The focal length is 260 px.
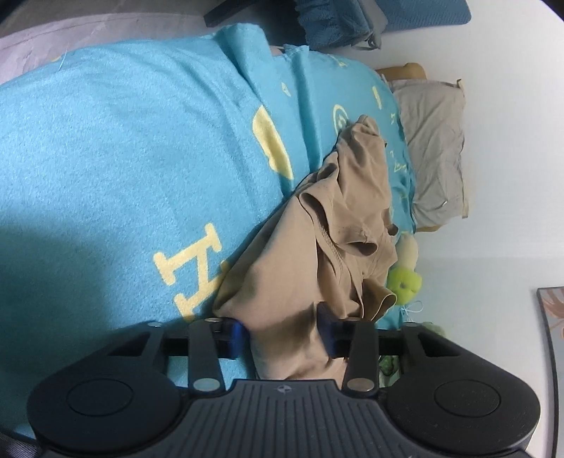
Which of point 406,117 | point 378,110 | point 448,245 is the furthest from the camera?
point 448,245

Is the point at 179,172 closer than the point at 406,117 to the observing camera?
Yes

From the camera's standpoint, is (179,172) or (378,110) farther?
(378,110)

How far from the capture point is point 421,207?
1.092m

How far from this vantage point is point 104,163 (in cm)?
9.2

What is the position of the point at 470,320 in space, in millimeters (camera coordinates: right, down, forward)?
(888, 365, 1017)

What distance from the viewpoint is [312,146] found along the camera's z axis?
247 millimetres

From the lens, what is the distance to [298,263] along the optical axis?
0.159 m

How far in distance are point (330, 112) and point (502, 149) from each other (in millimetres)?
1140

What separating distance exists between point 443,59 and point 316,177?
1163 millimetres

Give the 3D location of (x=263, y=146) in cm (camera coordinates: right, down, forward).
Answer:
(-1.8, -7.2, 18.1)

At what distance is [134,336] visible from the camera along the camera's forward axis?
0.274ft

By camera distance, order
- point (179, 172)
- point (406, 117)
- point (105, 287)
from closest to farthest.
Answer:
point (105, 287) → point (179, 172) → point (406, 117)

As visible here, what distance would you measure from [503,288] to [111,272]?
1.559 m

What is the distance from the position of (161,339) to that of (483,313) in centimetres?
140.2

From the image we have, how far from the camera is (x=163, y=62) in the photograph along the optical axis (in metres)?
0.117

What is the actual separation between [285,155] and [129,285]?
146 mm

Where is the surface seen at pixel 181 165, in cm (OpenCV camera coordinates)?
(-5.6, -4.2, 12.6)

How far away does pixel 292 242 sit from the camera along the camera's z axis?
0.160m

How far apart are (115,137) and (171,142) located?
3.2 centimetres

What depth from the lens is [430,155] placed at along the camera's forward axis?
956 mm

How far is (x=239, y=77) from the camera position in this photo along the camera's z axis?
0.162 m

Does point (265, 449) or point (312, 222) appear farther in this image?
point (312, 222)
